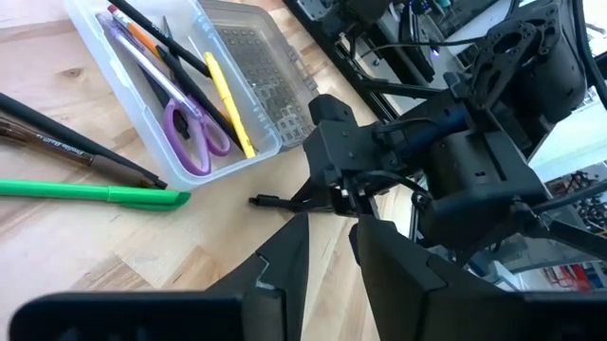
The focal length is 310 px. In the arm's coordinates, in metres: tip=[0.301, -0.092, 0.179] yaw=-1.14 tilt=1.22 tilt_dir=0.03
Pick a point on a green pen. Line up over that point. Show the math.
Green pen: pixel (136, 198)
Spot straight below the gripper: (123, 320)
Gap right in the image ≈ -0.026 m (as if seen from straight overhead; perspective puts the point's pixel right of the landing spot)
Gap up in the image ≈ 0.082 m
Image right, in the arm's axes = (cos(yaw), sin(yaw)) = (cos(-1.14), sin(-1.14)) = (0.418, -0.909)
Image up, in the arm's axes = (-sin(yaw), cos(yaw)) = (0.909, 0.418)
Move = gap right · image right + gap up · image up = -0.026 · (0.418, -0.909) + 0.082 · (0.909, 0.418) = (0.064, 0.058) m
Goal = tip + move = (0.301, -0.092) + (0.064, 0.058) = (0.365, -0.034) m
Distance to move = √(0.064² + 0.058²) = 0.086 m
Lined up already (within 0.02 m)? 0.086 ≥ 0.02, so no
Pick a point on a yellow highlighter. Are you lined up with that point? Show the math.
Yellow highlighter: pixel (220, 81)
Spot straight below the gripper: (123, 320)
Gap right in the image ≈ 0.000 m
Gap up in the image ≈ 0.241 m
Image right, in the arm's axes = (cos(yaw), sin(yaw)) = (cos(-1.14), sin(-1.14)) = (0.418, -0.909)
Image up, in the arm's axes = (-sin(yaw), cos(yaw)) = (0.909, 0.418)
Move = gap right · image right + gap up · image up = 0.000 · (0.418, -0.909) + 0.241 · (0.909, 0.418) = (0.219, 0.101) m
Goal = tip + move = (0.301, -0.092) + (0.219, 0.101) = (0.520, 0.009) m
Distance to move = √(0.219² + 0.101²) = 0.241 m
Lined up (within 0.02 m)? 0.241 ≥ 0.02, so no
